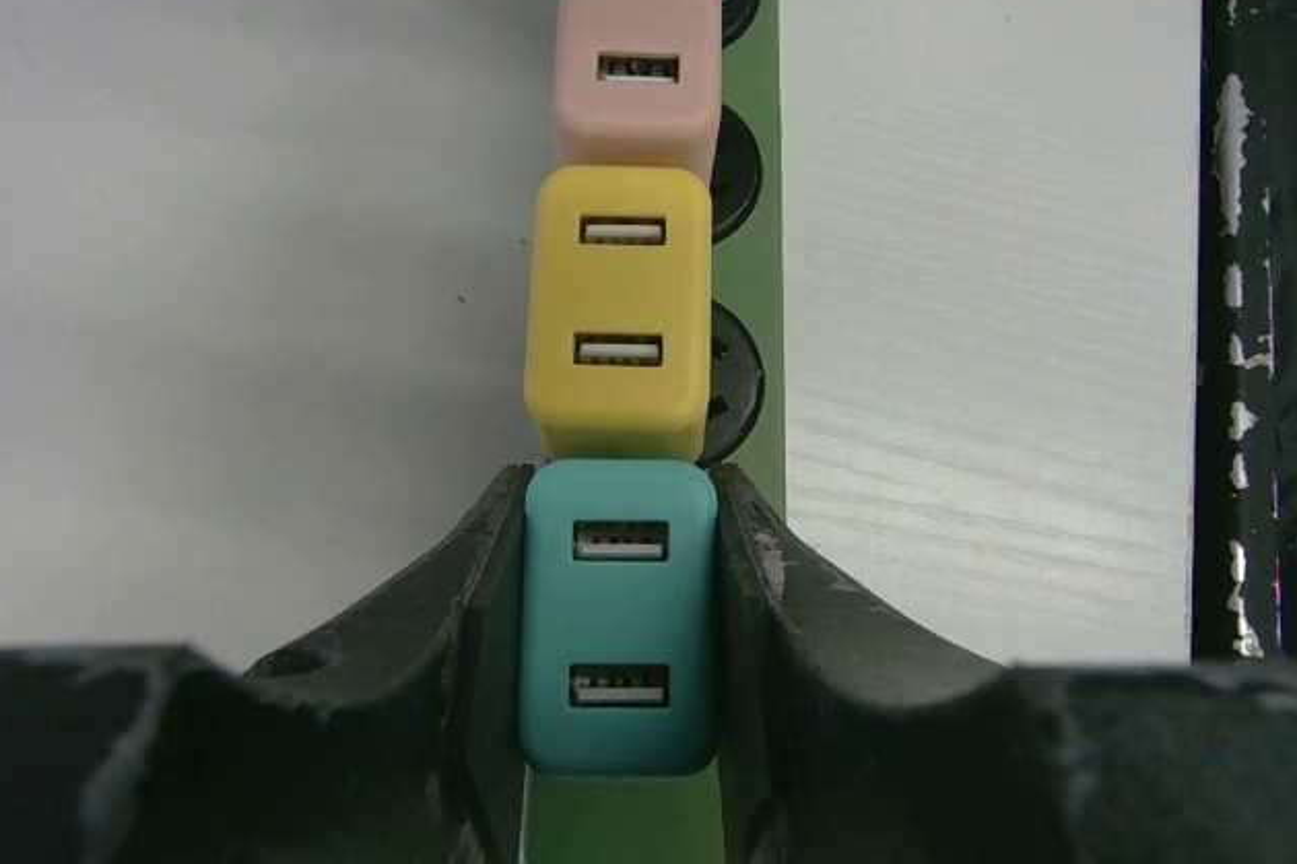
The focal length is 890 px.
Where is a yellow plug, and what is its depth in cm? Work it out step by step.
Position in the image: (619, 347)
Edges: (531, 311), (710, 314)
Span in the image = √((710 − 531)² + (314 − 311)²) = 179 px
Real span ≈ 2.5 cm
Depth = focal length × real span ÷ span in the image = 890 × 2.5 ÷ 179 = 12.4 cm
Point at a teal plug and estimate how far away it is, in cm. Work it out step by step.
Position in the image: (619, 693)
Edges: (618, 460), (618, 774)
Span in the image = 774 − 460 = 314 px
Real span ≈ 3.9 cm
Depth = focal length × real span ÷ span in the image = 890 × 3.9 ÷ 314 = 11.1 cm
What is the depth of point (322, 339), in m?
0.204
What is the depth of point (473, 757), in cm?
7.3
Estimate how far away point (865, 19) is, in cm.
23.5
